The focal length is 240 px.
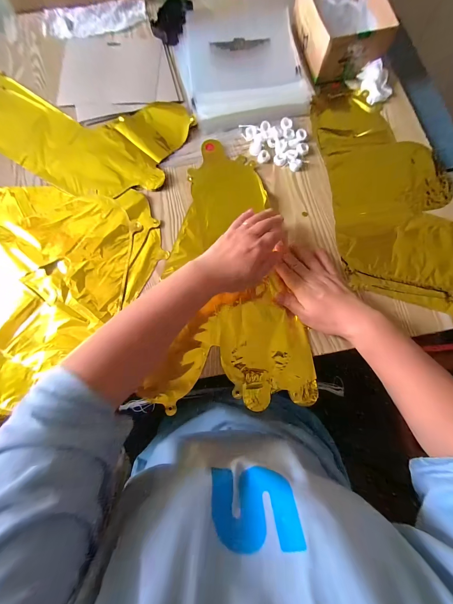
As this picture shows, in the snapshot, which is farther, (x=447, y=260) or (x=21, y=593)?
(x=447, y=260)

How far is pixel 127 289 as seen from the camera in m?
0.38

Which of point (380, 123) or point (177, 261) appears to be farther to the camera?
point (380, 123)

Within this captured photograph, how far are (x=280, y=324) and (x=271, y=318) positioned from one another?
0.051ft

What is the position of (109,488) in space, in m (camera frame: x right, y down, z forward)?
(-0.100, 0.160, 0.206)

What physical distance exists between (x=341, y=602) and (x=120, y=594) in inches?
5.42

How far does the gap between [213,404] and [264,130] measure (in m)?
0.50

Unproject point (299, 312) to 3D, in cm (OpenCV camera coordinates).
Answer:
(10.2, 1.5, 33.7)

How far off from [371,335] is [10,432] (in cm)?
36.9

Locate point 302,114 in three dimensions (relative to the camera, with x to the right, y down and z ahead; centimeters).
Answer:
(14.3, -35.3, 45.3)

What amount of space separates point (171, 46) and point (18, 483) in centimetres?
72.6

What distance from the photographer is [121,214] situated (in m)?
0.41

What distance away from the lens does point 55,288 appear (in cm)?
37.6

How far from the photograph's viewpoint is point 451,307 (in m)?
0.36

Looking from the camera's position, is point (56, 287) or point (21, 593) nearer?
point (21, 593)

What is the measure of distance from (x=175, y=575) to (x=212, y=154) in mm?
522

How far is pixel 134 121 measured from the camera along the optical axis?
456 mm

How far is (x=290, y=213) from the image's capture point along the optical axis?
15.97 inches

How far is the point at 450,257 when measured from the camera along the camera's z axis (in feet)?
1.22

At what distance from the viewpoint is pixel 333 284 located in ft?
1.10

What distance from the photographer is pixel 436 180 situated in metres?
0.42

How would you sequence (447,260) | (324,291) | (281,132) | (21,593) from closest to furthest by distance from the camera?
(21,593) → (324,291) → (447,260) → (281,132)

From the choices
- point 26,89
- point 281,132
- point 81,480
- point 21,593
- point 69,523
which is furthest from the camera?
point 26,89
